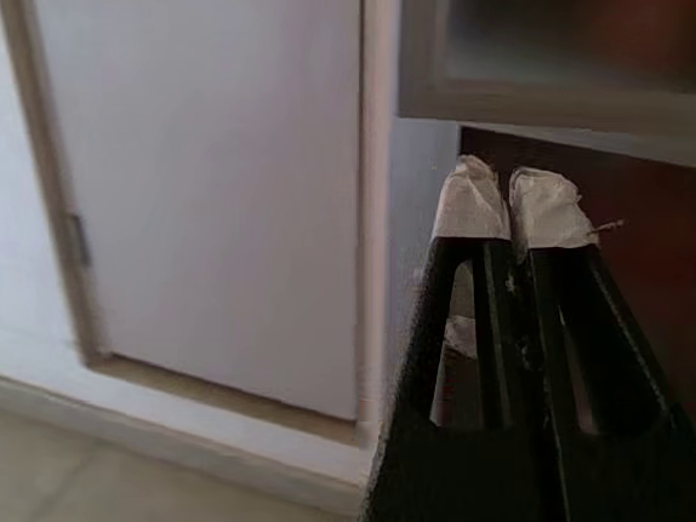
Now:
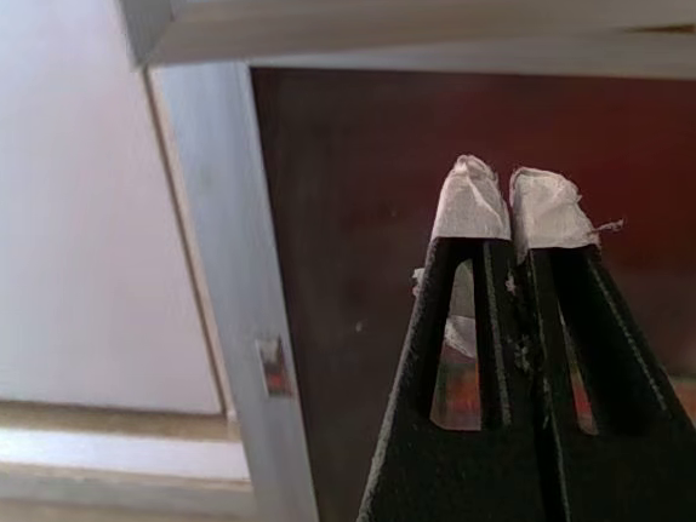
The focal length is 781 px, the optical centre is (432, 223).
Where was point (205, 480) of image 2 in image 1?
[327, 478]
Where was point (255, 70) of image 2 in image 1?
[464, 130]
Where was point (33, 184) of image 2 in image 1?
[250, 194]
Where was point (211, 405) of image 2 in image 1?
[348, 412]
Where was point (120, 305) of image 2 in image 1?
[294, 308]
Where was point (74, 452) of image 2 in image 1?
[225, 430]
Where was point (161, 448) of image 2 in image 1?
[299, 442]
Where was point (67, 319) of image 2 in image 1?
[248, 311]
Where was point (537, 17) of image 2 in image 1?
out of view
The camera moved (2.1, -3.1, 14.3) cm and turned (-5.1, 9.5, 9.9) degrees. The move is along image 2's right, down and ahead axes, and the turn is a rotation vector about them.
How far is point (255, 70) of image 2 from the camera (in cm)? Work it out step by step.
Match in image 1: (464, 130)
Lens distortion: small
With the camera's turn undone = (464, 130) rotated by (5.1, -9.5, -9.9) degrees = (311, 65)
Disparity in x = 311 − 255 = 56 px
Pixels from centre = 311 − 432 = -121 px
Depth = (focal length × move right − pixels from centre × move ahead) / disparity = (781 × 2.1 − (-121) × 14.3) / 56 = (1640.1 − (-1730.3)) / 56 = 3370.4 / 56 = 60.2 cm
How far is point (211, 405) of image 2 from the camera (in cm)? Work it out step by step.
Match in image 1: (348, 412)
Lens distortion: small
With the camera's turn undone = (348, 412) rotated by (5.1, -9.5, -9.9) degrees = (245, 367)
Disparity in y = 367 − 405 = -38 px
Pixels from centre = 367 − 223 = 144 px
Depth = (focal length × move down − pixels from centre × move ahead) / disparity = (781 × (-3.1) − 144 × 14.3) / (-38) = (-2421.1 − 2059.2) / (-38) = -4480.3 / (-38) = 117.9 cm
